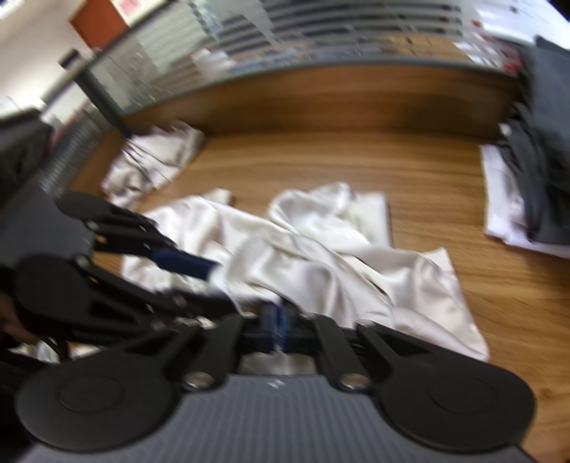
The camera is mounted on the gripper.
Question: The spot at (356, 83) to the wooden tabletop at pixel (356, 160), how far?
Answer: approx. 13.8 centimeters

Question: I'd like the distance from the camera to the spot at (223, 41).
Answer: approx. 39.2 centimeters

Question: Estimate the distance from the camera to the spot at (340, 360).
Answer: approx. 6.3 centimeters

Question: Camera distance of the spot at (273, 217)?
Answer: approx. 37.9 centimeters

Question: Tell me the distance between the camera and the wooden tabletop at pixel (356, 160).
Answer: approx. 42.3 centimeters

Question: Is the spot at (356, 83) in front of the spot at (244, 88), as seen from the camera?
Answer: yes

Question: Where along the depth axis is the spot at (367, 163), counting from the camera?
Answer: approx. 41.3 centimeters

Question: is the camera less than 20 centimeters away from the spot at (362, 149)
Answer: no

